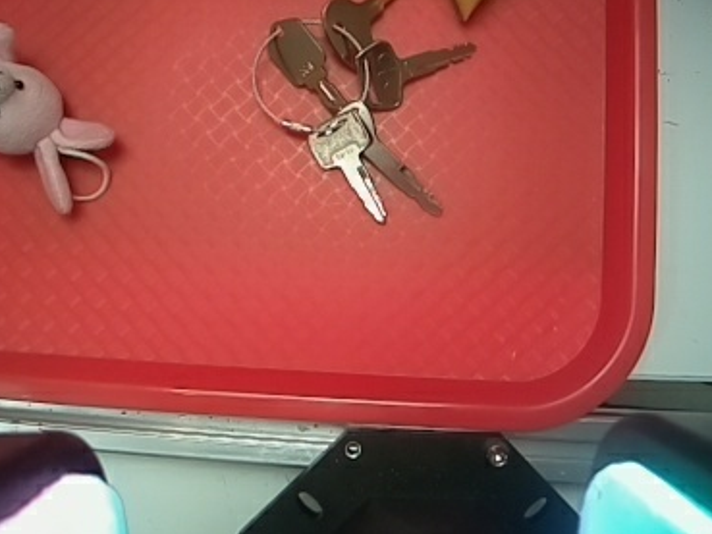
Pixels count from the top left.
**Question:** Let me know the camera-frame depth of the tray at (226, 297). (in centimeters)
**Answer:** About 27.8 cm from the camera.

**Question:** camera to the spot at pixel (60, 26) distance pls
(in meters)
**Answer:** The camera is 0.282 m from the spot at pixel (60, 26).

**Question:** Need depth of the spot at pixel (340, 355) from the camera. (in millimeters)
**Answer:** Roughly 278 mm from the viewpoint.

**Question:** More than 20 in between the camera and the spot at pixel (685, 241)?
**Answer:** no

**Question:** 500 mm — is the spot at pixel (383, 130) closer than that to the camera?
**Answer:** yes

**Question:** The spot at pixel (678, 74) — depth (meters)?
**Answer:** Around 0.287 m.

